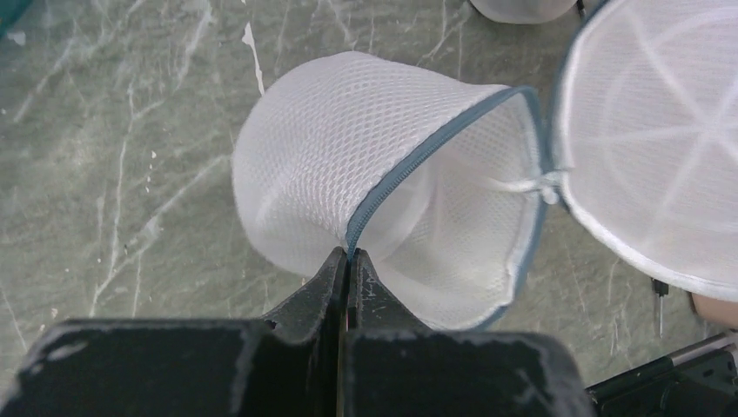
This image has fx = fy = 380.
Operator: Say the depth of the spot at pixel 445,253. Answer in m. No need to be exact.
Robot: 0.21 m
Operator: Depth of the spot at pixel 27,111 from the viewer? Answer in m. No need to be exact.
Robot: 0.30 m
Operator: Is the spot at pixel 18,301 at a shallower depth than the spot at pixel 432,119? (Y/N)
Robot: N
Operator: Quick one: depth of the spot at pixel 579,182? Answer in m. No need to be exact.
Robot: 0.21 m
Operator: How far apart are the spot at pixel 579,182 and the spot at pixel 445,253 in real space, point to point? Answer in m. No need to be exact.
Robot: 0.08 m
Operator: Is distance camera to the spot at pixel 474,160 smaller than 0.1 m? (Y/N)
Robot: N
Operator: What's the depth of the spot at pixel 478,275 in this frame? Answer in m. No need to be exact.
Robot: 0.21 m
